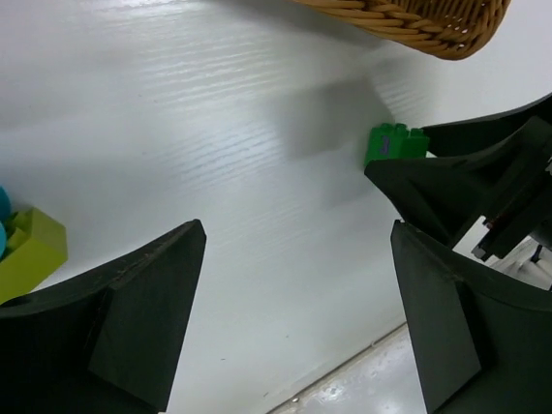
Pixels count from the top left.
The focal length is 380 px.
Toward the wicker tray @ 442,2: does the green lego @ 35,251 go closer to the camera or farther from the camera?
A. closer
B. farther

B. farther

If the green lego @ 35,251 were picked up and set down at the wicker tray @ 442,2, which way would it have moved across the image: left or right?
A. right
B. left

A. right

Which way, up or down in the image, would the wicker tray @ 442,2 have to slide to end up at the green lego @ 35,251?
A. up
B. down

B. down

